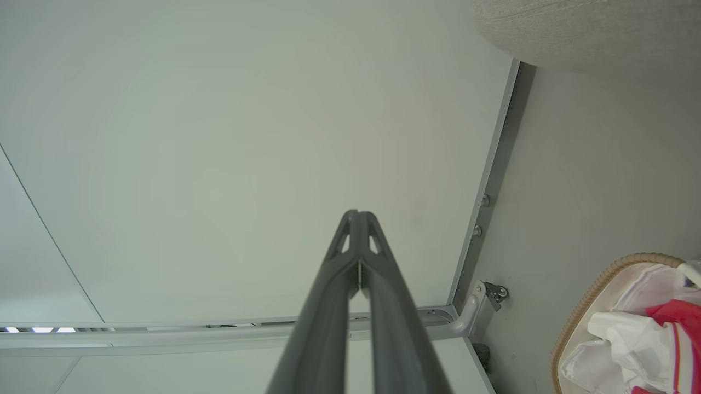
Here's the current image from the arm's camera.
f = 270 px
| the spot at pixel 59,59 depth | 487 millimeters. |
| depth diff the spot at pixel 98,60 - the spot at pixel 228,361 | -214 millimeters. |
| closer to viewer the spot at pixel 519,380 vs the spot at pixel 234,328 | The spot at pixel 519,380. |
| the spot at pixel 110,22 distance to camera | 476 millimeters. |
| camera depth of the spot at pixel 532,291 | 640 millimeters. |
